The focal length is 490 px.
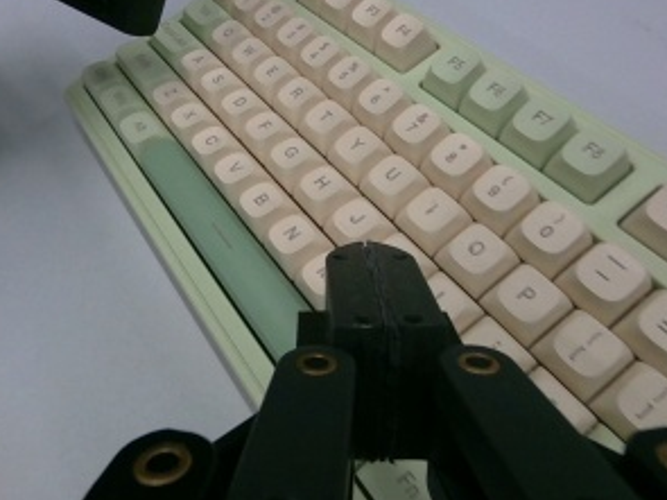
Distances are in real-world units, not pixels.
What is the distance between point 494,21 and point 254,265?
17.9 cm

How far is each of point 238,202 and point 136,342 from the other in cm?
6.5

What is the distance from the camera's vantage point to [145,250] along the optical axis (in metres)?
0.201

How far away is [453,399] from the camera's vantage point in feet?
0.206

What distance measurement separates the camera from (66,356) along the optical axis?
0.181 metres

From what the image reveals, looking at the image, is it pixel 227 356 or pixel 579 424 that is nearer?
pixel 579 424

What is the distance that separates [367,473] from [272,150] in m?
0.117

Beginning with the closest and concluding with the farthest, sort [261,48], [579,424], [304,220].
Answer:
[579,424] → [304,220] → [261,48]

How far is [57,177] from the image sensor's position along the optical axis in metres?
0.232

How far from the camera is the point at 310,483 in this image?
0.048 meters

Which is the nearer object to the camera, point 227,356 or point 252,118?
point 227,356

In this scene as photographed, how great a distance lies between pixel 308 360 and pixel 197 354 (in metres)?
0.114

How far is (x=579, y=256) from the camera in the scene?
0.137m

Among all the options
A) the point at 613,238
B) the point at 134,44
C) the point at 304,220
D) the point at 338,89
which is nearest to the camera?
the point at 613,238

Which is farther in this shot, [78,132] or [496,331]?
[78,132]

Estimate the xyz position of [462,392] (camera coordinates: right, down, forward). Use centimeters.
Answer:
(1.6, 1.8, 6.1)

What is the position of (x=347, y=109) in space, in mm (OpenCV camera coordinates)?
(5, -53, 186)

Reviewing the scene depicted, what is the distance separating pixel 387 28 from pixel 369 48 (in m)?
0.011

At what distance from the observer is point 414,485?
11.2 centimetres

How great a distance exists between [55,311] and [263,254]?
9.7 centimetres

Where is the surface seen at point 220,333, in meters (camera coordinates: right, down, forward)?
(-0.035, 0.026, 0.153)

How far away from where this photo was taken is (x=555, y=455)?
0.050 m

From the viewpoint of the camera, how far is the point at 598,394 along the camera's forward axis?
0.398 ft
